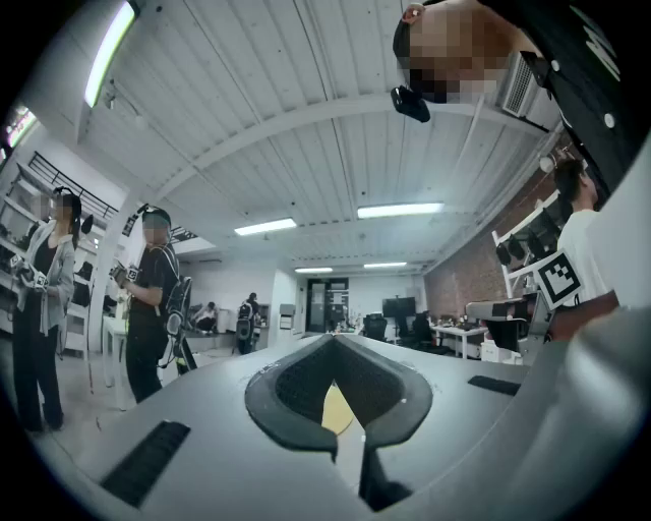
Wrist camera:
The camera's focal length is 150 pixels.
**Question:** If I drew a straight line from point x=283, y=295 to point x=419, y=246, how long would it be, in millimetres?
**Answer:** About 4316 millimetres

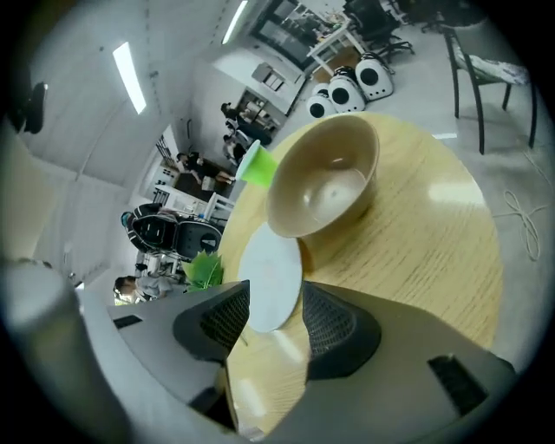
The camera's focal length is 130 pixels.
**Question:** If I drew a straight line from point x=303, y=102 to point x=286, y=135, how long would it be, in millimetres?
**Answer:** About 1100 millimetres

